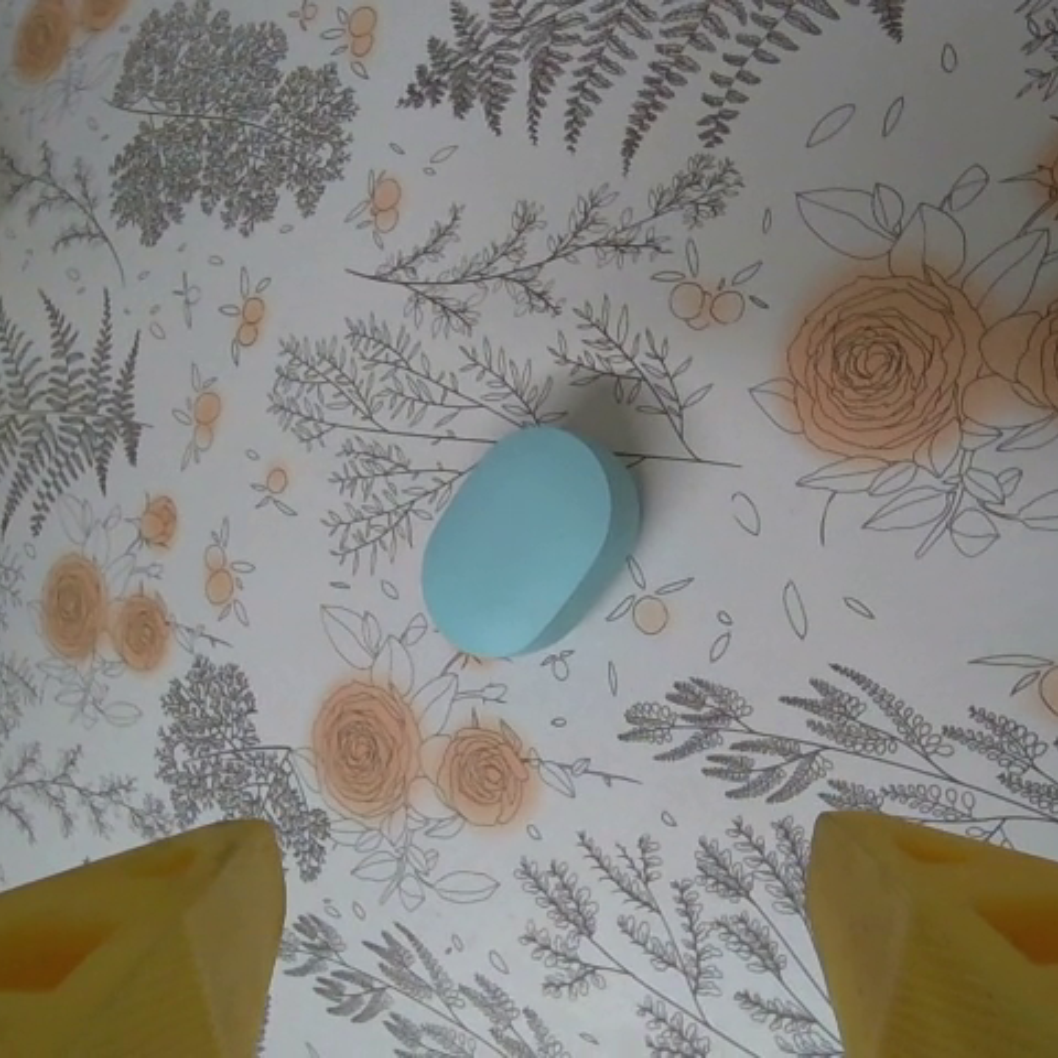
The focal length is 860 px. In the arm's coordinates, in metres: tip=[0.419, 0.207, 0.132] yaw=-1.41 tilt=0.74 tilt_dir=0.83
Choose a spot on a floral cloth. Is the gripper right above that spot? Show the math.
Floral cloth: pixel (873, 270)
Going straight down, the gripper lands at: (792, 736)
Offset right in the picture ≈ 0.025 m
Offset up in the picture ≈ 0.102 m
Picture right, in the arm's axes = (cos(yaw), sin(yaw)) = (cos(-1.41), sin(-1.41)) = (0.160, -0.987)
Picture up, in the arm's axes = (-sin(yaw), cos(yaw)) = (0.987, 0.160)
Move = offset right * picture right + offset up * picture up = 0.025 * (0.160, -0.987) + 0.102 * (0.987, 0.160) = (0.105, -0.008) m
Target = tip + move = (0.419, 0.207) + (0.105, -0.008) = (0.524, 0.199) m
Length of the move = sqrt(0.105^2 + (-0.008)^2) = 0.105 m
Lined up (within 0.02 m)? 0.105 >= 0.02, so no
